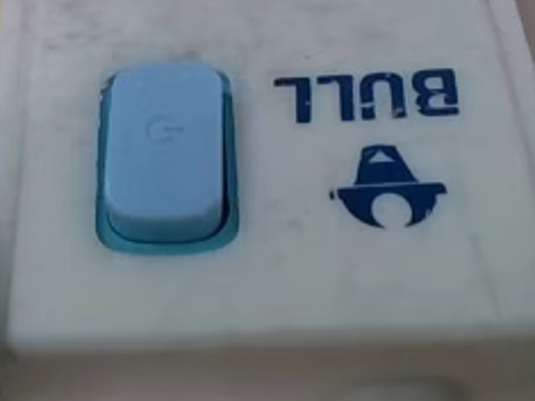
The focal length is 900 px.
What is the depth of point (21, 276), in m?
0.076
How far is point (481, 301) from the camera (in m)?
0.074
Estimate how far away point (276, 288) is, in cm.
7.5
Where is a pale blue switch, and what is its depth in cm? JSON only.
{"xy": [165, 151], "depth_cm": 8.0}
